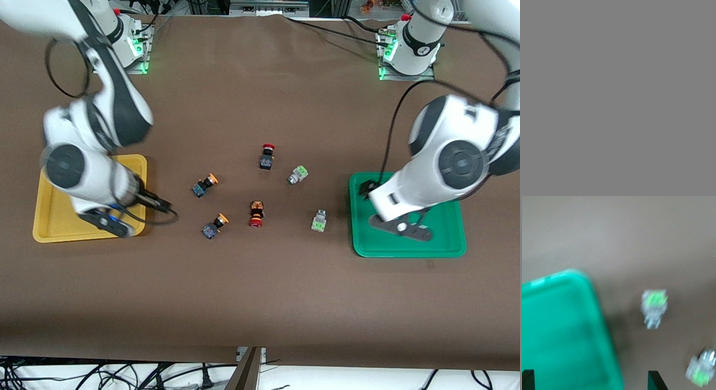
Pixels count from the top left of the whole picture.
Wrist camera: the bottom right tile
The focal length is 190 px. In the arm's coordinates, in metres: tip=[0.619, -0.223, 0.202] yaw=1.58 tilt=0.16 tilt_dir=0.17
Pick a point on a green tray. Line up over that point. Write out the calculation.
Green tray: pixel (533, 344)
Going straight down, the gripper lands at: (595, 314)
Gap right in the picture ≈ -0.123 m
Gap up in the picture ≈ -0.068 m
Picture right, in the arm's axes = (cos(yaw), sin(yaw)) = (cos(1.58), sin(1.58)) = (-0.009, 1.000)
Picture up, in the arm's axes = (-sin(yaw), cos(yaw)) = (-1.000, -0.009)
Move = gap right × picture right + gap up × picture up = -0.123 × (-0.009, 1.000) + (-0.068) × (-1.000, -0.009) = (0.069, -0.122) m
Target = tip + move = (0.619, -0.223) + (0.069, -0.122) = (0.688, -0.345) m
Length of the move = √(0.069² + (-0.122)²) = 0.140 m
Lined up to begin with (within 0.02 m)? 0.140 ≥ 0.02, so no
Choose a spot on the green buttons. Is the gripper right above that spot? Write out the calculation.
Green buttons: pixel (654, 307)
Going straight down, the gripper lands at: (595, 314)
Gap right in the picture ≈ 0.105 m
Gap up in the picture ≈ 0.005 m
Picture right, in the arm's axes = (cos(yaw), sin(yaw)) = (cos(1.58), sin(1.58)) = (-0.009, 1.000)
Picture up, in the arm's axes = (-sin(yaw), cos(yaw)) = (-1.000, -0.009)
Move = gap right × picture right + gap up × picture up = 0.105 × (-0.009, 1.000) + 0.005 × (-1.000, -0.009) = (-0.006, 0.105) m
Target = tip + move = (0.619, -0.223) + (-0.006, 0.105) = (0.613, -0.118) m
Length of the move = √((-0.006)² + 0.105²) = 0.105 m
Lined up (within 0.02 m)? 0.105 ≥ 0.02, so no
